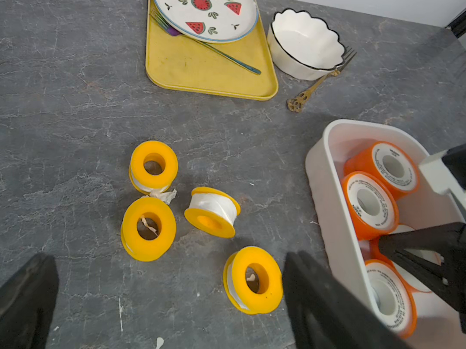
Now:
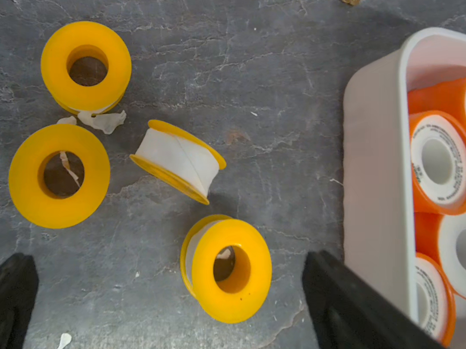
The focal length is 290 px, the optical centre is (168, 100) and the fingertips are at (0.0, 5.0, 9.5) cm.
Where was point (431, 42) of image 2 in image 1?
[340, 127]
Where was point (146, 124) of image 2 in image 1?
[189, 195]
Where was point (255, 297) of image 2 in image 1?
[274, 295]
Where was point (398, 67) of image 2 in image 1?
[323, 144]
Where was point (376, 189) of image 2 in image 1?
[334, 219]
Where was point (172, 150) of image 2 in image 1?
[210, 200]
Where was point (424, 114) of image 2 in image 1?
[353, 173]
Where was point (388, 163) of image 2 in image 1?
[334, 201]
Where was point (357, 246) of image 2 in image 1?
[335, 262]
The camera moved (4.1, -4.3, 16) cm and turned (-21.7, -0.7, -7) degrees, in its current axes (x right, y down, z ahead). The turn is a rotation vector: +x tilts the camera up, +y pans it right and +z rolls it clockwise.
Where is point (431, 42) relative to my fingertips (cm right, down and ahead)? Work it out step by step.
In image 1: (340, 127)
Lens distortion: small
Without the rotation = (340, 127) rotated by (21.7, 0.7, 7) degrees = (351, 37)
Parallax in x = 351 − 431 = -80 px
Pixels from centre = 351 − 168 = 183 px
Depth = (focal length × move right − pixels from centre × move ahead) ÷ parallax = (290 × 4.1 − 183 × 16) ÷ (-80) = (1189 − 2928) ÷ (-80) = -1739 ÷ (-80) = 21.7 cm
Right of the camera ≈ 19.7 cm
Down from the camera ≈ -4.1 cm
From the fingertips = (right, down, depth) − fingertips = (19.7, -4.1, 21.7) − (0.0, 5.0, 9.5) = (19.7, -9.1, 12.2) cm
Is that point where the fingertips would close? no
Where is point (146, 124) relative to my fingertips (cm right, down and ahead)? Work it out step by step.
In image 1: (189, 195)
Lens distortion: small
Without the rotation = (189, 195) rotated by (21.7, 0.7, 7) degrees = (187, 84)
Parallax in x = 187 − 146 = 41 px
Pixels from centre = 187 − 168 = 19 px
Depth = (focal length × move right − pixels from centre × move ahead) ÷ parallax = (290 × 4.1 − 19 × 16) ÷ 41 = (1189 − 304) ÷ 41 = 885 ÷ 41 = 21.6 cm
Right of the camera = (x − centre x) × depth ÷ focal length = (146 − 168) × 21.6 ÷ 290 = -1.6 cm
Down from the camera = (y − centre y) × depth ÷ focal length = (124 − 100) × 21.6 ÷ 290 = 1.8 cm
From the fingertips = (right, down, depth) − fingertips = (-1.6, 1.8, 21.6) − (0.0, 5.0, 9.5) = (-1.6, -3.2, 12.1) cm
Is that point where the fingertips would close? no
